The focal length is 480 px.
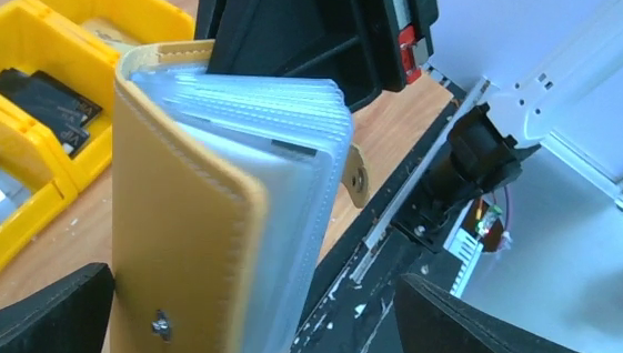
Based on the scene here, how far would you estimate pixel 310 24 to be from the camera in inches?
6.67

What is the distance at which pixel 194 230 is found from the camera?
3.56 inches

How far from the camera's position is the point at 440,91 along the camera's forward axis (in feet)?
2.686

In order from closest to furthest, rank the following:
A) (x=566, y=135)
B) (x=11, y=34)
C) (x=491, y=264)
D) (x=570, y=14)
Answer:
(x=11, y=34)
(x=491, y=264)
(x=570, y=14)
(x=566, y=135)

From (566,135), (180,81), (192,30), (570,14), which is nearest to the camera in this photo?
(180,81)

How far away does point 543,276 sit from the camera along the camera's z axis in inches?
26.28

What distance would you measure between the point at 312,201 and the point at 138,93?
51 mm

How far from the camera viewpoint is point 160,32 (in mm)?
583

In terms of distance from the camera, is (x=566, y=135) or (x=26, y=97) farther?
(x=566, y=135)

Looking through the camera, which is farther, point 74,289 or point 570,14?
point 570,14

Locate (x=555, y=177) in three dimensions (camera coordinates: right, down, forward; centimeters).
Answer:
(38.5, 0.3, 81.0)

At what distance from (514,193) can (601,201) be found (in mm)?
185

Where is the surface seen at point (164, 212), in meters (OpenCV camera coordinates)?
(-0.031, 0.008, 0.099)

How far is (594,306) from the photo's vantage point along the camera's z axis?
0.674 metres

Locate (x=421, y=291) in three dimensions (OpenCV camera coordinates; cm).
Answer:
(2.8, 3.0, 12.7)

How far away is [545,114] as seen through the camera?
1.682 feet

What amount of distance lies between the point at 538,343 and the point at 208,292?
0.063 metres

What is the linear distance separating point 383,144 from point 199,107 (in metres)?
0.576

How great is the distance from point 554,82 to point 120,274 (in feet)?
1.573

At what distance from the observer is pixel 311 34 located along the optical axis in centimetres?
17.1

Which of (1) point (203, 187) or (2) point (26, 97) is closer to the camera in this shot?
(1) point (203, 187)

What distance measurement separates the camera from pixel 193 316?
0.097 m

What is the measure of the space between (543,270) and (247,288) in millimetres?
679
